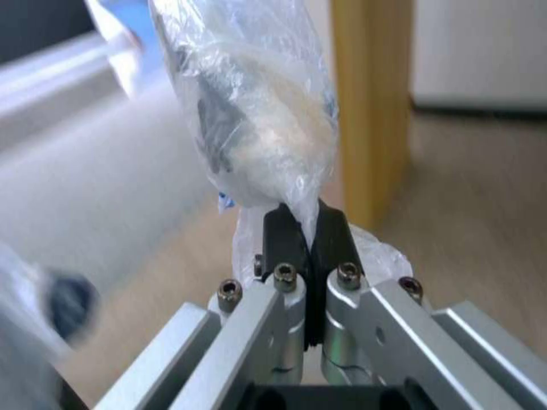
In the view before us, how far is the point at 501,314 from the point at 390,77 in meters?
0.416

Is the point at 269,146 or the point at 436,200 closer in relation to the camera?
the point at 269,146

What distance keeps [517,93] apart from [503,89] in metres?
0.035

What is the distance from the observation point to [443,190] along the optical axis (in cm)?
81.3

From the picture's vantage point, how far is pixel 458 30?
0.867 metres

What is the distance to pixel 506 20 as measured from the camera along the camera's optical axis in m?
0.788

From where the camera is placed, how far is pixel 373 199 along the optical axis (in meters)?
0.606

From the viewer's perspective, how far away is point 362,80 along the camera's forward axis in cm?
49.3

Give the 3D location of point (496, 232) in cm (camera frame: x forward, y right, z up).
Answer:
(65.9, 54.5, -5.0)

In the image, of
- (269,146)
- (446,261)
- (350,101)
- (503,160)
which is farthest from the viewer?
(503,160)

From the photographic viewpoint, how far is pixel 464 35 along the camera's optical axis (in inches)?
33.98

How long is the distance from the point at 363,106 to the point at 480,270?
0.394m

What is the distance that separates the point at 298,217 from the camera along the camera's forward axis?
12.5 cm

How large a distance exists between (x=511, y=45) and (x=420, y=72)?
256 millimetres

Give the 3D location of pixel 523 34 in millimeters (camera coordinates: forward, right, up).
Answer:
(776, 716, 365)

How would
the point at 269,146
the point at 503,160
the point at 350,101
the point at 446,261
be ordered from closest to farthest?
the point at 269,146 < the point at 350,101 < the point at 446,261 < the point at 503,160

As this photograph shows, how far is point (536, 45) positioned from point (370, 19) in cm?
64.9

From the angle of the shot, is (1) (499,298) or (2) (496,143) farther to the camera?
(2) (496,143)

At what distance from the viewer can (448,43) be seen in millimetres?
898

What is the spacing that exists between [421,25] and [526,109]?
0.375 m

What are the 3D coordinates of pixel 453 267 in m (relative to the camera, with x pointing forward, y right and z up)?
(0.627, 0.417, -0.109)

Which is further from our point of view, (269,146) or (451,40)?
(451,40)

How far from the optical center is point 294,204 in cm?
12.6
